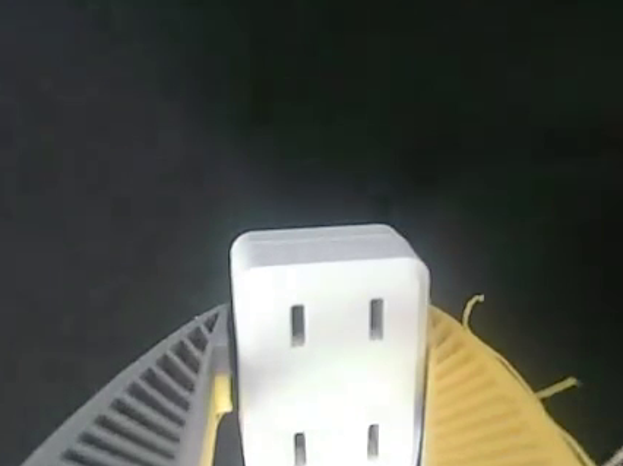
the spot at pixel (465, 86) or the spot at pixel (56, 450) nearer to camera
The spot at pixel (56, 450) is the nearer one.

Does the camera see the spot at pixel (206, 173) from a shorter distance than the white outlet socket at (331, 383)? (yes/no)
no

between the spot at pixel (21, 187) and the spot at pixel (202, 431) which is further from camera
The spot at pixel (21, 187) is the farther one.

